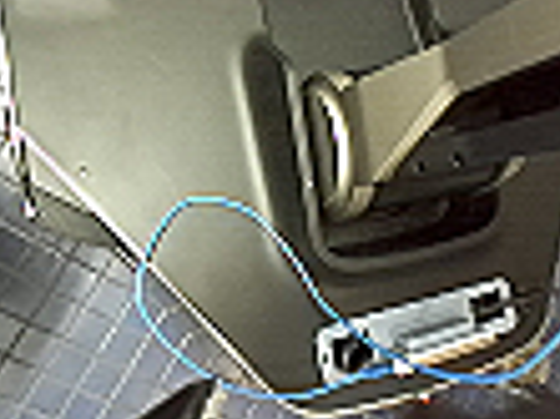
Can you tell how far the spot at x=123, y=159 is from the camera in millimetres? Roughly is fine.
372
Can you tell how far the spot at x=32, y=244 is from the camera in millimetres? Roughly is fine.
603
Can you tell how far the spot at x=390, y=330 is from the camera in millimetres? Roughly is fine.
425
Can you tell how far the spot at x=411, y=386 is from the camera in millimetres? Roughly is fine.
421
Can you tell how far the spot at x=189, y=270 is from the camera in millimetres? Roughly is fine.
377
